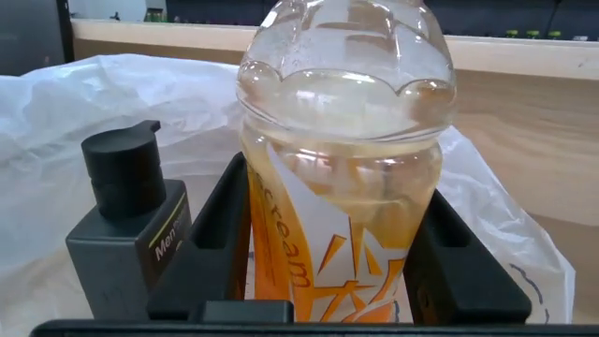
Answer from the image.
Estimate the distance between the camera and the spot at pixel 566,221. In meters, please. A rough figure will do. Maybe 0.29 m.
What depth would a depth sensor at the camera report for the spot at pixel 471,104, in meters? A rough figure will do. The camera is 0.28 m from the spot at pixel 471,104.
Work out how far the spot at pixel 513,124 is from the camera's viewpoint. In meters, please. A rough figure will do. Looks like 0.27 m.
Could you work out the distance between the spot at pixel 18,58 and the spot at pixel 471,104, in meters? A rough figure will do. Roughly 0.42 m in a straight line.
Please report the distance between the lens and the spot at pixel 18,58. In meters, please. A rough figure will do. The depth is 0.29 m.
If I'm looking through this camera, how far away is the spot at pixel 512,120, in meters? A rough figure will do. It's 0.27 m away.
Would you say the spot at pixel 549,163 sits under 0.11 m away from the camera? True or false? false
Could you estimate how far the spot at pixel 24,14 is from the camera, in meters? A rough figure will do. Roughly 0.28 m.
